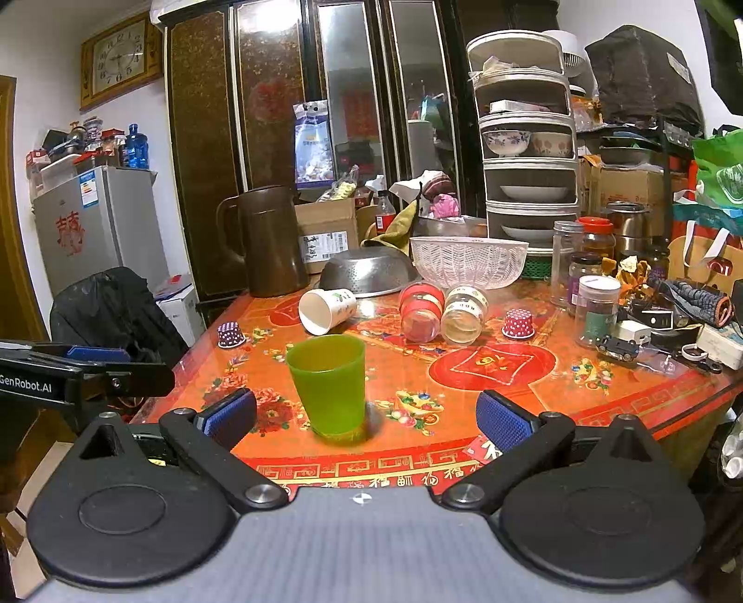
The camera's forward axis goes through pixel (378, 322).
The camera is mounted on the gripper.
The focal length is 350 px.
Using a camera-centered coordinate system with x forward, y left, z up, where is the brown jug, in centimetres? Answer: (74.6, 21.7, 17.6)
